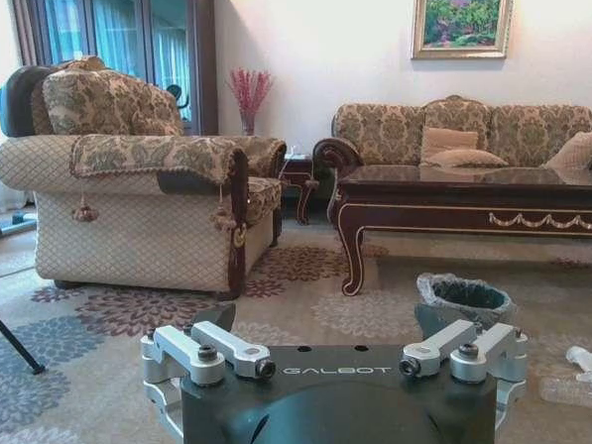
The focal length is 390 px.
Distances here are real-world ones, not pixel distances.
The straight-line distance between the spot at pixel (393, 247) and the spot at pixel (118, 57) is 2.92 m.
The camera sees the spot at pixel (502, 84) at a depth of 3.36 m.
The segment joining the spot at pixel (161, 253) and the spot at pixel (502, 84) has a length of 3.23 m.
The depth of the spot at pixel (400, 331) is 1.40 m.
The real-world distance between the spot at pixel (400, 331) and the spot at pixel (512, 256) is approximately 1.28 m.
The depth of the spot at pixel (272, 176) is 2.27 m.
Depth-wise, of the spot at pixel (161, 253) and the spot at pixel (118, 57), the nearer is the spot at pixel (161, 253).
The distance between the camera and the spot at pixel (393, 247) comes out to 2.47 m.
